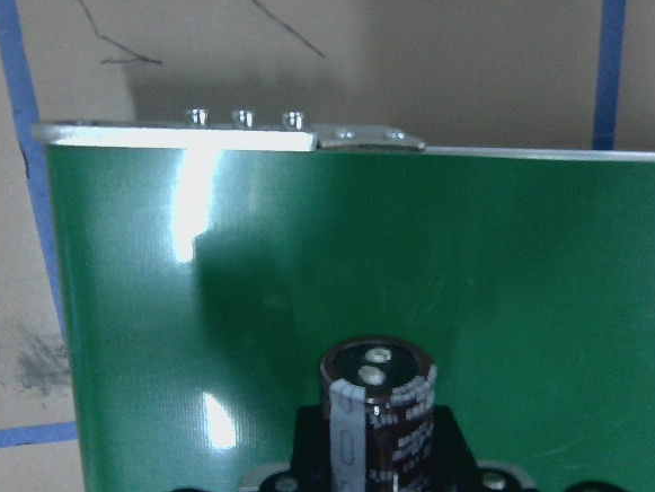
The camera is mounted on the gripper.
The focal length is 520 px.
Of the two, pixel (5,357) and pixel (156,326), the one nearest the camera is pixel (156,326).
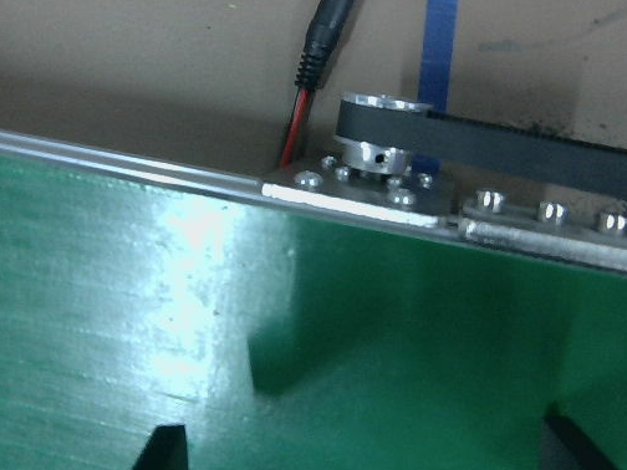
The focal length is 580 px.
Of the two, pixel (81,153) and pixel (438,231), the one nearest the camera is pixel (438,231).
